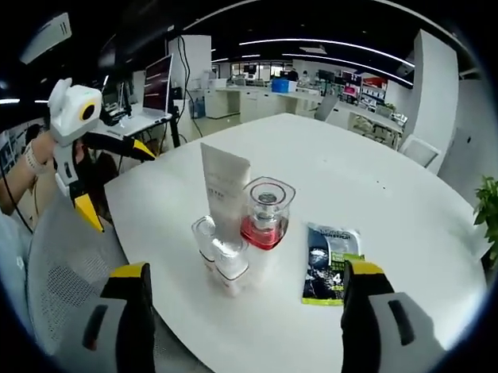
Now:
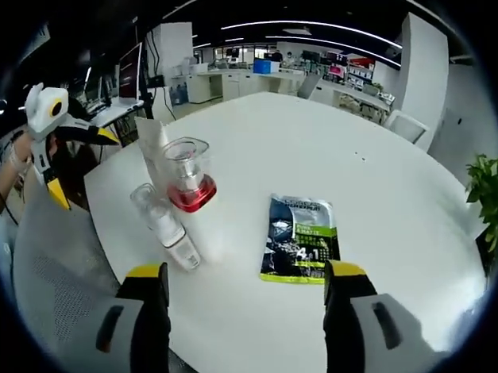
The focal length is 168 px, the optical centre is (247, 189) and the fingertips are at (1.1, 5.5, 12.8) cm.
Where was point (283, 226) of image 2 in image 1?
[320, 254]
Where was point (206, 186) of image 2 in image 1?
[281, 226]
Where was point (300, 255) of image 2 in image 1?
[335, 281]
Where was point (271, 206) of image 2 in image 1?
[309, 235]
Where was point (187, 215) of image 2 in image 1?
[260, 251]
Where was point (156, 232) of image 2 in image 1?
[220, 265]
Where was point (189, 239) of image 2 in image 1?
[249, 271]
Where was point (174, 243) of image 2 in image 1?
[238, 275]
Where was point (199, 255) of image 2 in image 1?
[250, 283]
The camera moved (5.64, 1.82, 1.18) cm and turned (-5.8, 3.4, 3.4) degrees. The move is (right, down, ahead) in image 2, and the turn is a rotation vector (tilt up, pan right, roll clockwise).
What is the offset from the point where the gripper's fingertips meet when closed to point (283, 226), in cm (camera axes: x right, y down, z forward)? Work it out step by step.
In image 1: (320, 254)
Lens distortion: too large to triangulate
Depth ~ 24.7 cm
Right of the camera ~ 5.5 cm
Down from the camera ~ 5.7 cm
Offset = (right, down, depth) - fingertips = (5.5, 5.7, 24.7) - (1.1, 5.5, 12.8) = (4.4, 0.2, 11.9) cm
Between the fingers? no
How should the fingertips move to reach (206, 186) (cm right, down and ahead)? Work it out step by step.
In image 1: (281, 226)
Lens distortion: small
With the camera's turn undone = (281, 226) rotated by (5.8, -3.4, -3.4) degrees = (272, 206)
Parallax in x = 272 - 206 = 66 px
Pixels from centre = 272 - 247 = 25 px
Depth = (focal length * move right - pixels from centre * move ahead) / parallax = (168 * 5.64 - 25 * 1.18) / 66 = (947.52 - 29.5) / 66 = 918.02 / 66 = 13.9 cm
Right of the camera = (x - centre x) * depth / focal length = (206 - 247) * 13.9 / 168 = -3.4 cm
Down from the camera = (y - centre y) * depth / focal length = (186 - 189) * 13.9 / 168 = -0.2 cm
Offset = (right, down, depth) - fingertips = (-3.4, -0.2, 13.9) - (1.1, 5.5, 12.8) = (-4.5, -5.7, 1.1) cm
Between the fingers? no
